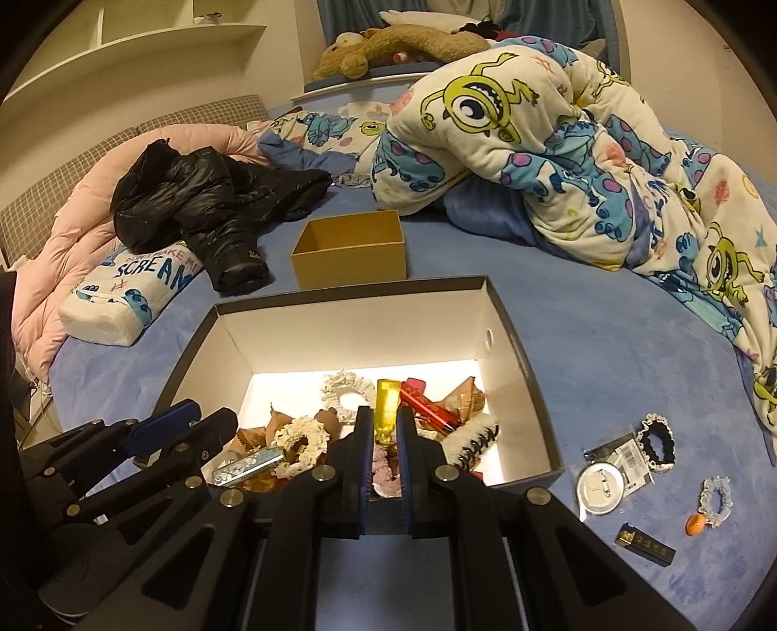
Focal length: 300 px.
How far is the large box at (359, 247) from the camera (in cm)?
50.3
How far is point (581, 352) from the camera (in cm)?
34.1
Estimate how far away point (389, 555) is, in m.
0.205
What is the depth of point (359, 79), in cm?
93.2
